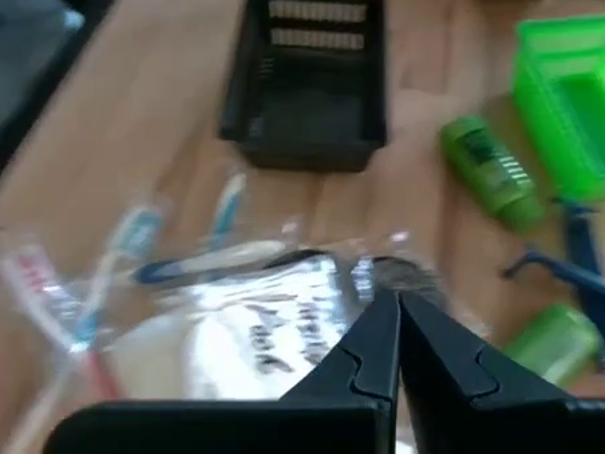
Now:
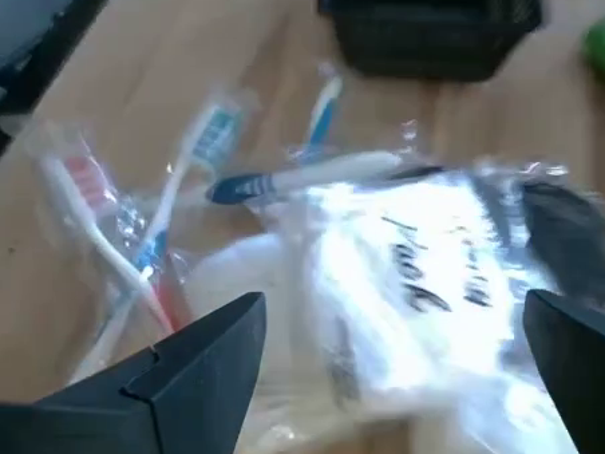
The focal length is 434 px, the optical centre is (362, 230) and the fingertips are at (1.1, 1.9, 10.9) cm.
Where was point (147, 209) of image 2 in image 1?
[85, 290]
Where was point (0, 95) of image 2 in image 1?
out of view
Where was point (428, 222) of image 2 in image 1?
[286, 305]
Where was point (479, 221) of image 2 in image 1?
[327, 299]
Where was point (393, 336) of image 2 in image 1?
[243, 393]
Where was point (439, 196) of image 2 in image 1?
[298, 281]
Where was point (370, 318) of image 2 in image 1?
[228, 381]
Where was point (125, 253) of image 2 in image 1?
[63, 331]
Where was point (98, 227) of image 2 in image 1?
[41, 311]
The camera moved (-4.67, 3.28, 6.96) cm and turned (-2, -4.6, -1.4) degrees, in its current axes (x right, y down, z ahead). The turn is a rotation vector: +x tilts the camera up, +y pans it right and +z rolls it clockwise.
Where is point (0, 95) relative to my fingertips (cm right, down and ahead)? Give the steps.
In image 1: out of view, so can't triangulate
Depth ≈ 23.6 cm
Right of the camera ≈ -20.0 cm
Down from the camera ≈ -7.4 cm
From the fingertips = (right, down, depth) - fingertips = (-20.0, -7.4, 23.6) - (1.1, 1.9, 10.9) = (-21.1, -9.3, 12.7) cm
Between the fingers? no
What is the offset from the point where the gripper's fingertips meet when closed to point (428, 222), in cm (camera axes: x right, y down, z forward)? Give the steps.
In image 1: (286, 305)
Lens distortion: small
Without the rotation = (286, 305) rotated by (2, 4.6, 1.4) degrees = (320, 287)
Shift in x = 320 - 428 = -108 px
Pixels from centre = 320 - 362 = -42 px
Depth = (focal length × move right - pixels from centre × move ahead) / shift = (434 × (-4.67) - (-42) × 6.96) / (-108) = (-2026.78 - (-292.32)) / (-108) = -1734.46 / (-108) = 16.1 cm
Right of the camera = (x - centre x) × depth / focal length = (428 - 362) × 16.1 / 434 = 2.4 cm
Down from the camera = (y - centre y) × depth / focal length = (222 - 230) × 16.1 / 434 = -0.3 cm
From the fingertips = (right, down, depth) - fingertips = (2.4, -0.3, 16.1) - (1.1, 1.9, 10.9) = (1.3, -2.2, 5.2) cm
Between the fingers? no
